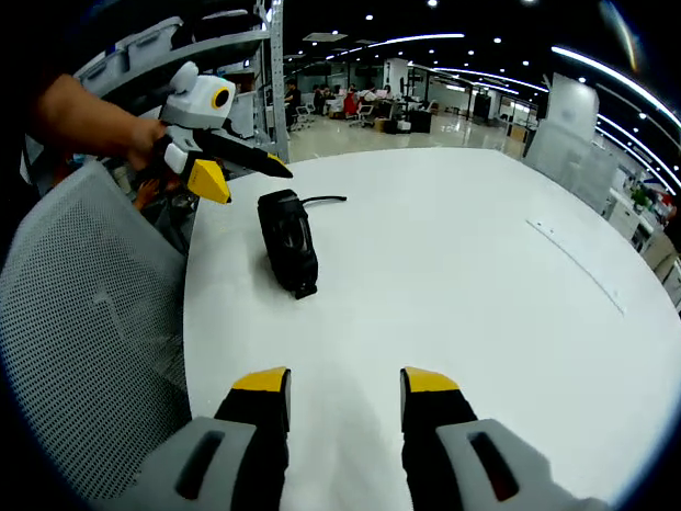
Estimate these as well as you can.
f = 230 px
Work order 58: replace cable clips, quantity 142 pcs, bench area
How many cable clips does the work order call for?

The work order calls for 142 pcs of cable clips.

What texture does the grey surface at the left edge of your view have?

It has a mesh texture with many tiny holes.

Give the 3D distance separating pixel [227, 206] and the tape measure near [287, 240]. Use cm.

Approximately 26.0 centimetres.

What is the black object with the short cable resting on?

The white table.

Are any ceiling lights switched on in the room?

Yes, several are lit.

